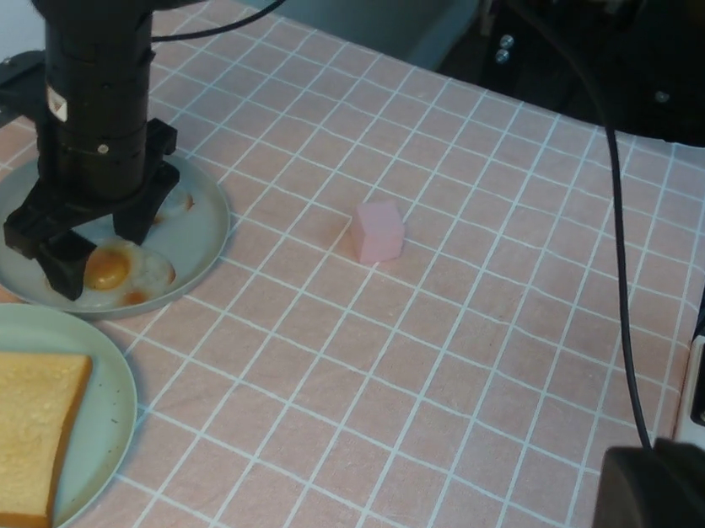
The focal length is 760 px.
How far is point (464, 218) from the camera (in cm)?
70.8
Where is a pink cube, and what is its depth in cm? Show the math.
Position in the image: (374, 217)
Opposite edges: (372, 203), (384, 261)
Apparent size = √((384 − 372)² + (261 − 203)²) = 59 px
True size ≈ 5.1 cm
Distance from the camera = focal length × true size ÷ apparent size = 760 × 5.1 ÷ 59 = 65.7 cm
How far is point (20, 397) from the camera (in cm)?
49.7
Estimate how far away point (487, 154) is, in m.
0.78
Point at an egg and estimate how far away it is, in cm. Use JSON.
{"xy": [127, 270], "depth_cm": 59.4}
